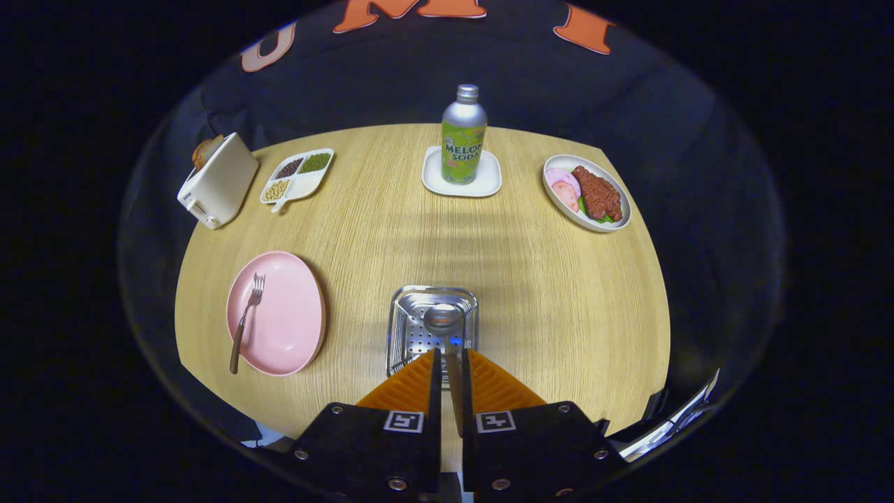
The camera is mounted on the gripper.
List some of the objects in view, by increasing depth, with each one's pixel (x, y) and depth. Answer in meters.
1. green soda bottle: [464, 121]; 0.240 m
2. pink plate: [282, 334]; 0.247 m
3. brown meat patty: [600, 198]; 0.338 m
4. white divided dish: [301, 186]; 0.354 m
5. white divided dish: [488, 179]; 0.380 m
6. white divided dish: [568, 163]; 0.393 m

